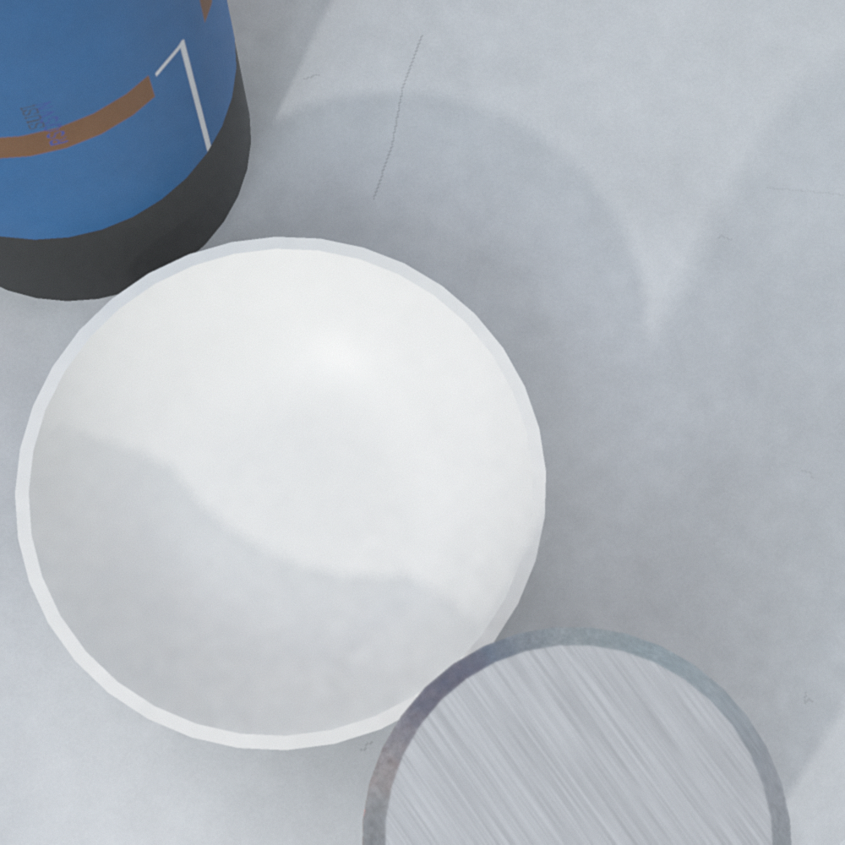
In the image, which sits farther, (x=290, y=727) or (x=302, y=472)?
(x=302, y=472)

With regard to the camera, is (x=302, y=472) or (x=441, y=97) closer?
(x=302, y=472)

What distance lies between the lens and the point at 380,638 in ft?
1.41

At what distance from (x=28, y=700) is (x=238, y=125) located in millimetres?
146

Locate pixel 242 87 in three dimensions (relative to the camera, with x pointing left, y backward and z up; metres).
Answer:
(0.044, -0.454, 0.082)

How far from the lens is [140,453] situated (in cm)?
44.1

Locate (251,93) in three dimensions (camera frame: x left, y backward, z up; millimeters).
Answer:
(44, -478, 85)

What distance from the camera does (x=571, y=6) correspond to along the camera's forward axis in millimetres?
485

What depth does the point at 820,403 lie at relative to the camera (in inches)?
17.85

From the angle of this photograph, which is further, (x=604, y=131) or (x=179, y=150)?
(x=604, y=131)

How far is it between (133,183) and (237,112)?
0.04 meters

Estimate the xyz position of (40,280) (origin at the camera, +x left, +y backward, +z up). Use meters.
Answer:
(0.093, -0.449, 0.034)

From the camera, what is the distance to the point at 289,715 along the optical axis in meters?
0.41

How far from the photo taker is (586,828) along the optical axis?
0.32 m

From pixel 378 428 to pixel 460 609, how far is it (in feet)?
0.17

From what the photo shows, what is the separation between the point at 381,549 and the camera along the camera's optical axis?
1.439 ft

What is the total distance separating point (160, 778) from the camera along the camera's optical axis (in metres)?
0.43

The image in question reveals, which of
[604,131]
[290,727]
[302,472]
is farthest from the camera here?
[604,131]

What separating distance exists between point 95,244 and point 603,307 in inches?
4.93

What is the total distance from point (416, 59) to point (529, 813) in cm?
23.1

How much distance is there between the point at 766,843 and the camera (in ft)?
1.03

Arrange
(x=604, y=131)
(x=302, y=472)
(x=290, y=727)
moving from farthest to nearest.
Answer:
(x=604, y=131), (x=302, y=472), (x=290, y=727)
